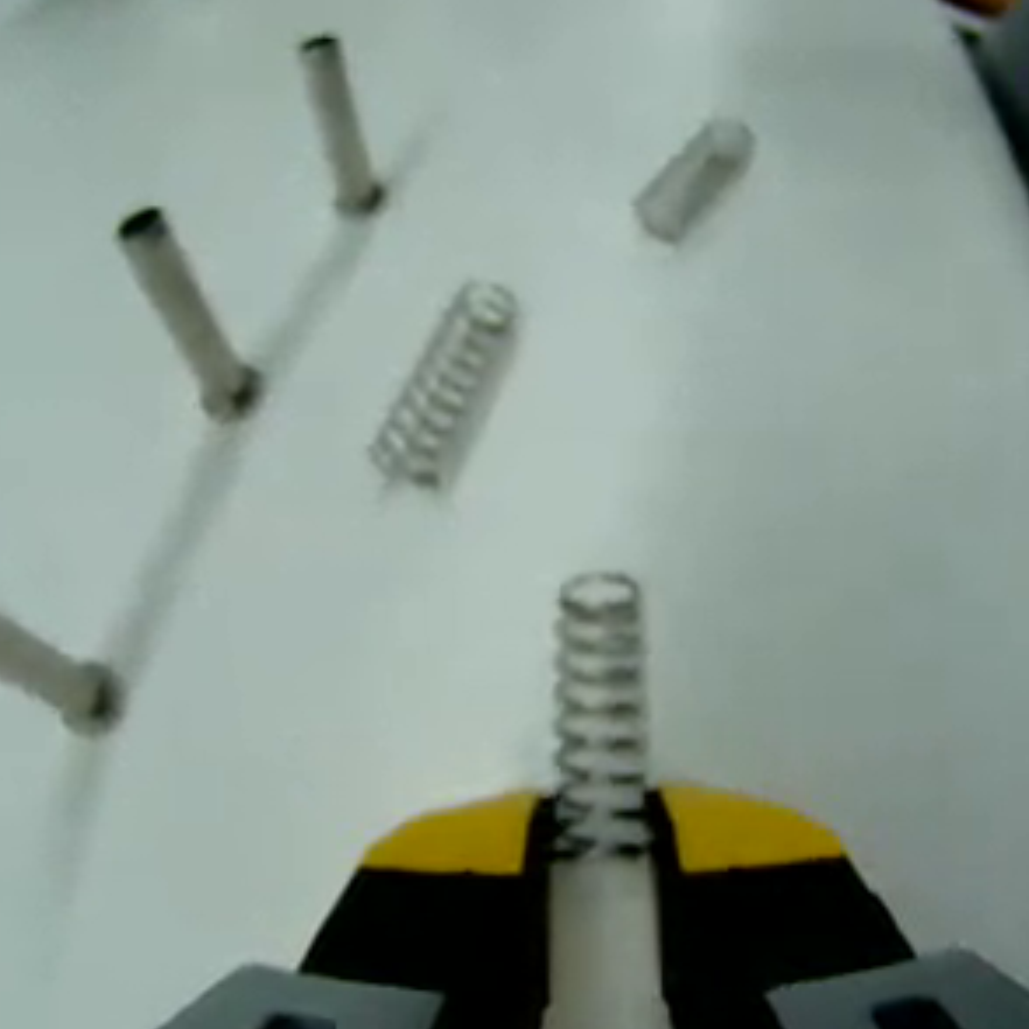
The true width of the spring located at x=603, y=607 is 16 millimeters.
From the viewpoint of this photo, the spring located at x=603, y=607 is 139 millimeters away.
